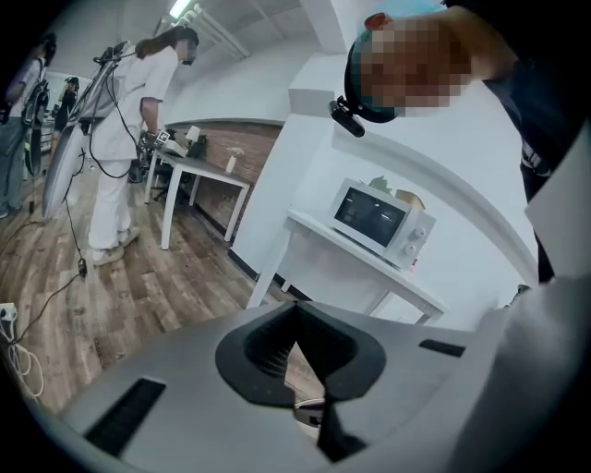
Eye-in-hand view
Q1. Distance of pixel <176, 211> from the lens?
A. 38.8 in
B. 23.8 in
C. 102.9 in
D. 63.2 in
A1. D. 63.2 in

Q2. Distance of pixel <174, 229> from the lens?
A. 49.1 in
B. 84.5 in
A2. A. 49.1 in

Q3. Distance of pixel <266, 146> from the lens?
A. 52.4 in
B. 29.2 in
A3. A. 52.4 in

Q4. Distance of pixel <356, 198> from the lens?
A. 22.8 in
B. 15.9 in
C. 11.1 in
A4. A. 22.8 in

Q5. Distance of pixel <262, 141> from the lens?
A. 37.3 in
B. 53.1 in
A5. B. 53.1 in

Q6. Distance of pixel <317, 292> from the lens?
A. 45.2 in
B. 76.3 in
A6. A. 45.2 in

